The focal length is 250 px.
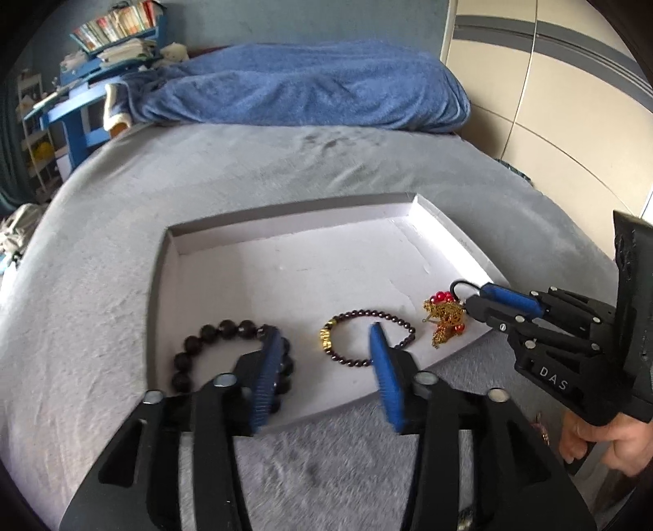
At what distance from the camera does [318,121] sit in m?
0.736

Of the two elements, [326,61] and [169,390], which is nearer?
[169,390]

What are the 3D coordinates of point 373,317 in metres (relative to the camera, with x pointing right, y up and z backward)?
(0.038, -0.039, -0.201)

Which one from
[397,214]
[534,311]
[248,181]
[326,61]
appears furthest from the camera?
[326,61]

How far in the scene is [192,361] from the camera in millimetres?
153

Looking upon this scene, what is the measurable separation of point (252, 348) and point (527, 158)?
1.552 metres

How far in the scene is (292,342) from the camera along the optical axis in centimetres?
17.8

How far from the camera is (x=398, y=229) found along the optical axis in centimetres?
29.0

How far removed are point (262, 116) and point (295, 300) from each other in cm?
73.9

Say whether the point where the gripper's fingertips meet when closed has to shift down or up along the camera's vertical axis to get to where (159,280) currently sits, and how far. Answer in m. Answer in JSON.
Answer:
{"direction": "up", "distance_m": 0.027}

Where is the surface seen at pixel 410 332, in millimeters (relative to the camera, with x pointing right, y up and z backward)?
(67, -50, -191)

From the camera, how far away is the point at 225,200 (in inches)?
12.41

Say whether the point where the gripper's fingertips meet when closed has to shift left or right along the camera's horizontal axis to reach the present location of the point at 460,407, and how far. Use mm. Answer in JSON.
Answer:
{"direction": "right", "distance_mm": 43}

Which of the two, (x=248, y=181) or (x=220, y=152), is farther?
(x=220, y=152)

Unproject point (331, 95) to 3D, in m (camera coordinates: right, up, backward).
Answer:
(0.015, 0.590, -0.707)

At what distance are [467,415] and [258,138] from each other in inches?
24.71

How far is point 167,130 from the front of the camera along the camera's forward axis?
60.0cm

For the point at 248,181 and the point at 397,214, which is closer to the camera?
the point at 397,214

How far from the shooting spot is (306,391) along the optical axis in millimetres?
153

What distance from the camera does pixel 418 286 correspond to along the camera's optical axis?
0.230m

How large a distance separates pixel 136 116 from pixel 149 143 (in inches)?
8.93

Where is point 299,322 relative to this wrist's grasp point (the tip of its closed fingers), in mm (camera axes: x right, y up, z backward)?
(-21, -6, -61)

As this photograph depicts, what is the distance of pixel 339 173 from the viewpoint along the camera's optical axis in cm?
40.7

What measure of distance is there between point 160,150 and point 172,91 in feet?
1.145

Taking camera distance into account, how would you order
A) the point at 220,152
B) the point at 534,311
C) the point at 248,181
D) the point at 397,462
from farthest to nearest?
1. the point at 220,152
2. the point at 248,181
3. the point at 534,311
4. the point at 397,462

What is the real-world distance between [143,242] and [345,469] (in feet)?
0.988

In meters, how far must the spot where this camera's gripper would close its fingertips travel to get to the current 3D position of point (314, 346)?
0.052
